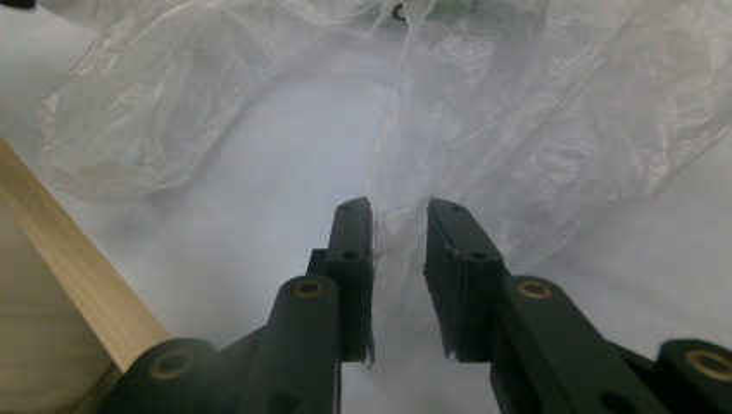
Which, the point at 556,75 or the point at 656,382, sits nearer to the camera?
the point at 656,382

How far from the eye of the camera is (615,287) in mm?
117

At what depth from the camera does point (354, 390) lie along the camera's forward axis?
0.12 meters

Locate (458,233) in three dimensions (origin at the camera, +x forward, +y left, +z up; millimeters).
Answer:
(83, -21, -6)

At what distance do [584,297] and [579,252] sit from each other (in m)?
0.02

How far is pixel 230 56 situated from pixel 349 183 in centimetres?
11.6

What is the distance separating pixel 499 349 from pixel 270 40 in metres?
0.20

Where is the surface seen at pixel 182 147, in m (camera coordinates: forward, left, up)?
(0.191, 0.094, 0.030)

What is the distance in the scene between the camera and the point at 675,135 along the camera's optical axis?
0.14 metres

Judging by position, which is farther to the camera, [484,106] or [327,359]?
[484,106]

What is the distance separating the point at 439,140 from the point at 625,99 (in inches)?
3.10

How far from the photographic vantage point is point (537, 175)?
0.14 m

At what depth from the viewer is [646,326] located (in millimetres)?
122

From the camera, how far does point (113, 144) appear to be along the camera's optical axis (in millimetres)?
194

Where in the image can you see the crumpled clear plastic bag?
(537, 112)

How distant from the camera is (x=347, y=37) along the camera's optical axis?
8.18 inches

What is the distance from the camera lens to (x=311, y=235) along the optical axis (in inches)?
5.92

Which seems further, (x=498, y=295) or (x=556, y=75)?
(x=556, y=75)
